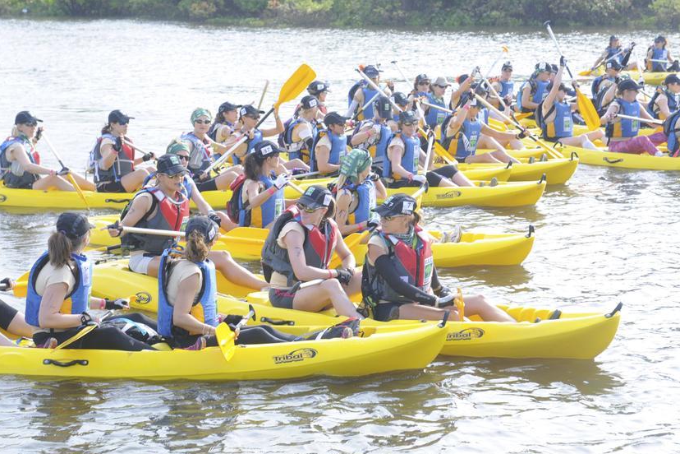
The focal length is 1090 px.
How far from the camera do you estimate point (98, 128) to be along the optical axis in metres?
20.7

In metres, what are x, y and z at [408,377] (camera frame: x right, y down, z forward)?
(0.49, 1.08, 7.88)

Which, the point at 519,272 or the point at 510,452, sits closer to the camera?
the point at 510,452

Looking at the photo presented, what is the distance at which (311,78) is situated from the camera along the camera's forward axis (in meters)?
13.1

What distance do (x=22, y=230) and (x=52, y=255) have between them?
5.80 m

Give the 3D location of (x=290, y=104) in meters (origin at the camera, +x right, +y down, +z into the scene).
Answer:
(-1.09, -2.66, 23.86)

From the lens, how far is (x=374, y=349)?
758 cm

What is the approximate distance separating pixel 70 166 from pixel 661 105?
9.33 metres

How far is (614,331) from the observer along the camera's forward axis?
7985mm

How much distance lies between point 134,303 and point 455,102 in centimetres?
792

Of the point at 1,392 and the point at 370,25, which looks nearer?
the point at 1,392

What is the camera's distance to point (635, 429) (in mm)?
7147

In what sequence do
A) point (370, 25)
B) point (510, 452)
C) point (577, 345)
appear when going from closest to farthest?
point (510, 452) < point (577, 345) < point (370, 25)

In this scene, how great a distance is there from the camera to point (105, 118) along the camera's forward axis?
21886 mm

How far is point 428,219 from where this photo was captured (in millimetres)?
12991

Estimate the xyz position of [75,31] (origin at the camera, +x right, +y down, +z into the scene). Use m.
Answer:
(-10.00, -7.39, 41.23)

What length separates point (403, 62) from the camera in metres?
30.6

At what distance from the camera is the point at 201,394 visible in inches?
298

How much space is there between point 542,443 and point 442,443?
63 cm

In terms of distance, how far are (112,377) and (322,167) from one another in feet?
19.5

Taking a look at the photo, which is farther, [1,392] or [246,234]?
[246,234]

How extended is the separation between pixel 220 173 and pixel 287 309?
5063 mm

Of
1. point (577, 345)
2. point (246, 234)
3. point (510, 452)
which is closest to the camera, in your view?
point (510, 452)
